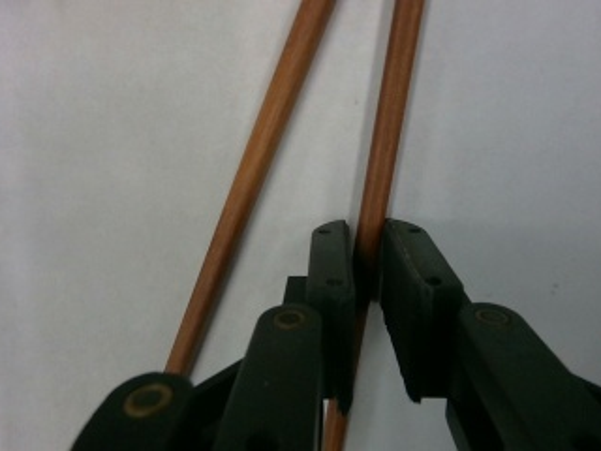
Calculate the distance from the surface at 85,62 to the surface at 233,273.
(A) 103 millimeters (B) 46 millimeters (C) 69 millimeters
(C) 69 millimeters
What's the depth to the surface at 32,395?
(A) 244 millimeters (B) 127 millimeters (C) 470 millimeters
(B) 127 millimeters
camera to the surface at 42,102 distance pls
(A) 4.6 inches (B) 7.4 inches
(A) 4.6 inches
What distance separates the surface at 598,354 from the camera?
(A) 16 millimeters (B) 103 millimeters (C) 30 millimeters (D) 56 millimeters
(B) 103 millimeters
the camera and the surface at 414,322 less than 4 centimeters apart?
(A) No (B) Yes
(A) No
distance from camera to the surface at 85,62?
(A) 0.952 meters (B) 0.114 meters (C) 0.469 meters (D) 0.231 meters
(B) 0.114 meters
